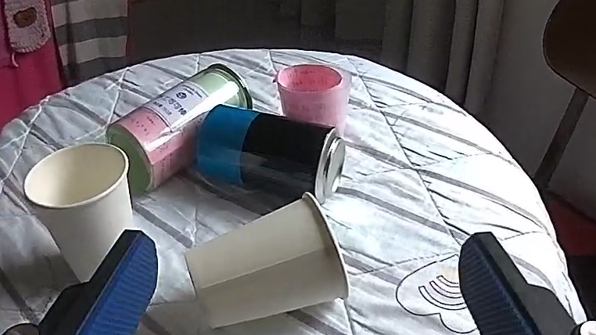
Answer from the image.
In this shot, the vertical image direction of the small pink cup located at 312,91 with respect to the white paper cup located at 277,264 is up.
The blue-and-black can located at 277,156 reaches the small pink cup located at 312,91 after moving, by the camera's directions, 0.028 m to the right, 0.053 m up and 0.049 m forward.
